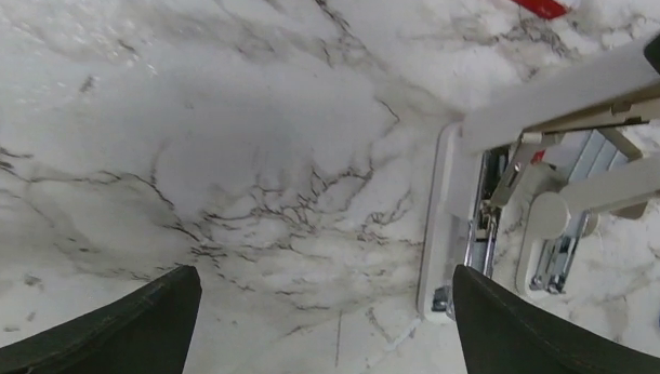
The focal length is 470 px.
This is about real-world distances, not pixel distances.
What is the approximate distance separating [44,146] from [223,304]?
9.2 centimetres

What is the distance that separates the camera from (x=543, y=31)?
242 millimetres

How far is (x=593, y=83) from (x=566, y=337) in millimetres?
95

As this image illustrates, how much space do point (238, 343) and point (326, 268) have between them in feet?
0.17

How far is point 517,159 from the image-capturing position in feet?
0.66

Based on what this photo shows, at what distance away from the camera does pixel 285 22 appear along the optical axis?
0.19 meters

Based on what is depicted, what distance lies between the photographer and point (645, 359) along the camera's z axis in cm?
7.4

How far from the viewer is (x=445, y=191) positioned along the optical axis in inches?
9.01

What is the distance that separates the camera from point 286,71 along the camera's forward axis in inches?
7.69

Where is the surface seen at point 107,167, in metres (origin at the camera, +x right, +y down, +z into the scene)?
(-0.082, -0.007, 0.177)

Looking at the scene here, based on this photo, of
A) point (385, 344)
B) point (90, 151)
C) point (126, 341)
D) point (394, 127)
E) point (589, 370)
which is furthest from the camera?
point (385, 344)

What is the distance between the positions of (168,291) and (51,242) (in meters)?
0.08

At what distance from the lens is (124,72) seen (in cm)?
17.3

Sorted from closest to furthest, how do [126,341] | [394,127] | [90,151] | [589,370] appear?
[589,370] < [126,341] < [90,151] < [394,127]

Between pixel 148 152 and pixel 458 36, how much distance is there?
0.484ft

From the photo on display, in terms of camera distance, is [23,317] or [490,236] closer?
[23,317]

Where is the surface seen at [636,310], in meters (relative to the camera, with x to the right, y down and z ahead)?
(0.224, 0.090, 0.326)

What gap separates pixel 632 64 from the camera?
0.13 meters

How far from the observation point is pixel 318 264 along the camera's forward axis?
0.717 ft

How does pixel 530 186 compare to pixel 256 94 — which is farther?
pixel 530 186

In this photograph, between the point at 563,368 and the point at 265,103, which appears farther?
the point at 265,103

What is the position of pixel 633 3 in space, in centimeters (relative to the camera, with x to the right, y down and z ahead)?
(17.1, -10.3, 26.1)

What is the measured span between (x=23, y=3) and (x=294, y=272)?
141 millimetres
